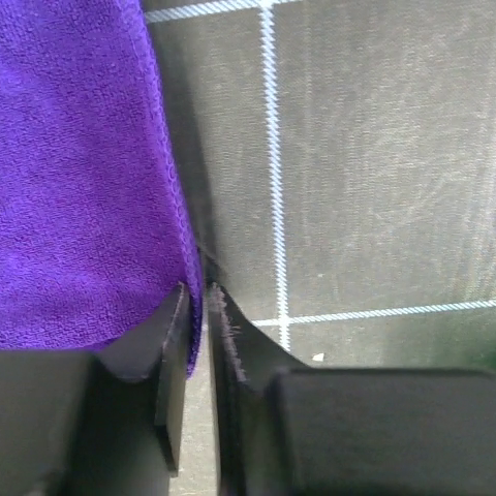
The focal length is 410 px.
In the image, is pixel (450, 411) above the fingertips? No.
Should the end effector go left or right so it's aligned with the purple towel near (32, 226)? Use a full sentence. In this image, the purple towel sits on the gripper's left.
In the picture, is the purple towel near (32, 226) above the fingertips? Yes.
